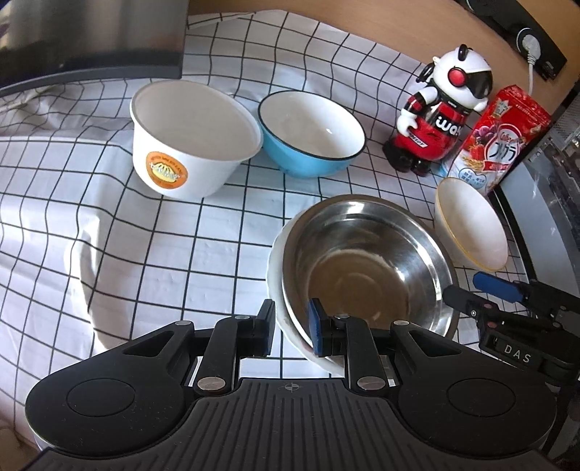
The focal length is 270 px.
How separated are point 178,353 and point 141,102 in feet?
0.84

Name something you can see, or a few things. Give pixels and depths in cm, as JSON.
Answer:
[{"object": "checked cloth", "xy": [108, 236], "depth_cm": 22.9}, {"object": "steel bowl", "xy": [366, 268], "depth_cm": 26.7}, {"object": "white dish", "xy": [277, 290], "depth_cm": 19.6}, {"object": "orange label", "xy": [166, 170], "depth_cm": 22.6}]

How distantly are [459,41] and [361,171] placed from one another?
306 mm

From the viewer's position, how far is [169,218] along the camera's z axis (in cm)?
27.6

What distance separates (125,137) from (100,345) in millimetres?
230

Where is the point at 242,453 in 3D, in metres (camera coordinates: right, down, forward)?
(-0.009, 0.040, 0.038)

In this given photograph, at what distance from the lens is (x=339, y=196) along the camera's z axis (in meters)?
0.24

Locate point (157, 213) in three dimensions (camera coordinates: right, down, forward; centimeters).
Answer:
(-14.8, -2.9, 27.4)

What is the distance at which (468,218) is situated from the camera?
1.180ft

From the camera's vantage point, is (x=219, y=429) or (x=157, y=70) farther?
(x=157, y=70)

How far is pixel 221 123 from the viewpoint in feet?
0.98

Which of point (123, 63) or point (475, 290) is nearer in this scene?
point (123, 63)

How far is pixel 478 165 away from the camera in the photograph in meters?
0.36

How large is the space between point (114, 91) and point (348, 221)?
41.2cm

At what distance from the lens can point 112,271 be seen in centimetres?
22.4

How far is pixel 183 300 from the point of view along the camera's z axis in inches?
9.44

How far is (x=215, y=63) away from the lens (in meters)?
0.33

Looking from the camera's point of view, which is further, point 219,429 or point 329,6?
point 329,6
